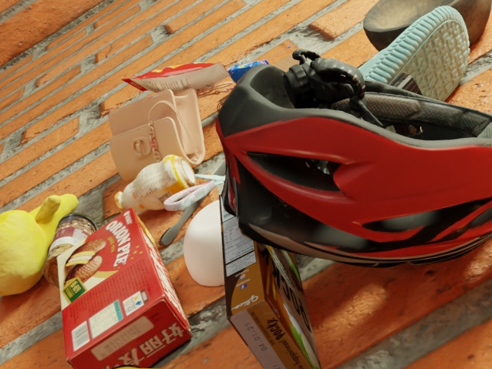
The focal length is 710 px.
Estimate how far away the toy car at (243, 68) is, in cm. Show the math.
Opposite edges: (229, 76), (291, 46)
Real size ≈ 10.7 cm
Size in the image = √((291 - 229)² + (76 - 46)²) = 69 px
Depth = focal length × real size / size in the image = 710 × 10.7 / 69 = 110.1 cm
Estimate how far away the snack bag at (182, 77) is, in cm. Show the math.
Opposite edges: (123, 80), (229, 74)
Real size ≈ 15.8 cm
Size in the image = √((229 - 123)² + (80 - 74)²) = 106 px
Depth = focal length × real size / size in the image = 710 × 15.8 / 106 = 105.8 cm
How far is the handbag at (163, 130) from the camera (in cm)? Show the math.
Opposite edges: (109, 144), (200, 123)
Real size ≈ 14.2 cm
Size in the image = √((200 - 109)² + (144 - 123)²) = 93 px
Depth = focal length × real size / size in the image = 710 × 14.2 / 93 = 108.4 cm
